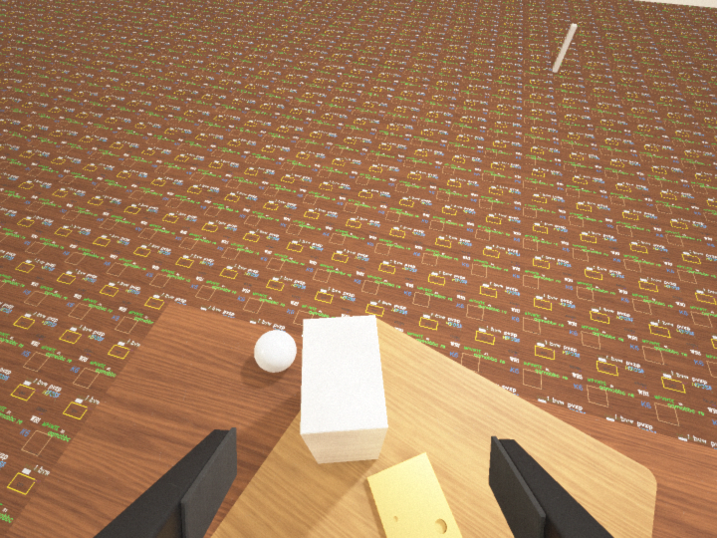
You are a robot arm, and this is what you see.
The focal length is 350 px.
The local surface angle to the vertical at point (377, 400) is 90 degrees.
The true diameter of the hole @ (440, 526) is 1.3 cm.
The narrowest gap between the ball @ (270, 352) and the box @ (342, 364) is 3.5 cm.
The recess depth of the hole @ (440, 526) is 0.7 cm.
